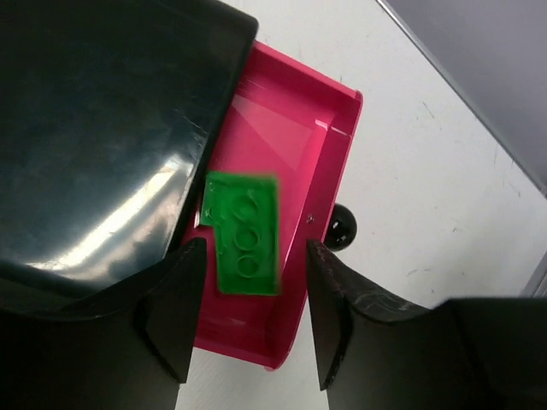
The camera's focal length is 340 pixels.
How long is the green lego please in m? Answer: The longest side of the green lego is approximately 0.065 m.
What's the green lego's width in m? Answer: The breadth of the green lego is about 0.035 m.
